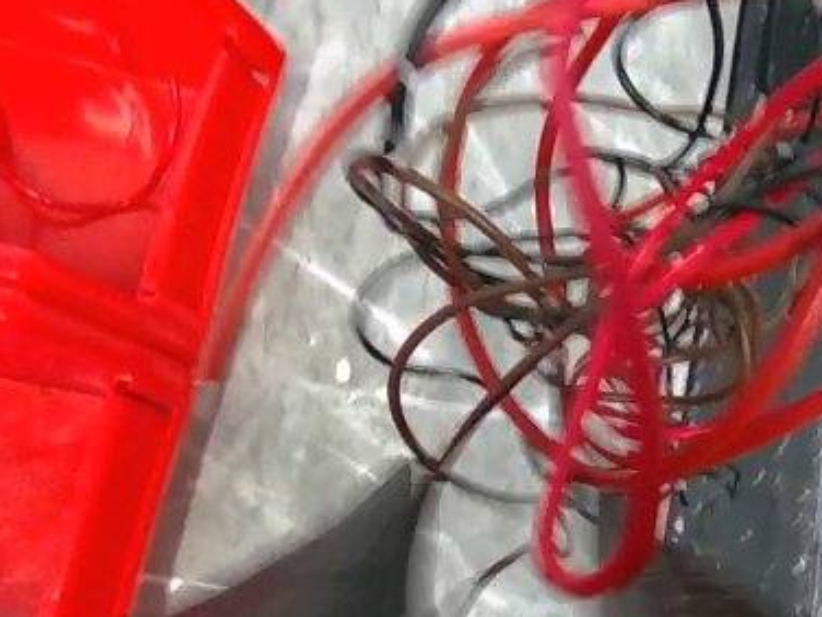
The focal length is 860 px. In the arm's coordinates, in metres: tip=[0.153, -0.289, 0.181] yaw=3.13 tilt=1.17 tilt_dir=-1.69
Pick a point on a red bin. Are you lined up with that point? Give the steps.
Red bin: pixel (36, 292)
Spot straight below the gripper: (404, 555)
Offset right in the picture ≈ -0.108 m
Offset up in the picture ≈ 0.058 m
Picture right, in the arm's axes = (cos(yaw), sin(yaw)) = (cos(3.13), sin(3.13)) = (-1.000, 0.012)
Picture up, in the arm's axes = (-sin(yaw), cos(yaw)) = (-0.012, -1.000)
Move = offset right × picture right + offset up × picture up = -0.108 × (-1.000, 0.012) + 0.058 × (-0.012, -1.000) = (0.107, -0.059) m
Target = tip + move = (0.153, -0.289) + (0.107, -0.059) = (0.260, -0.348) m
Length of the move = √(0.107² + (-0.059)²) = 0.122 m
Lined up (within 0.02 m)? 0.122 ≥ 0.02, so no
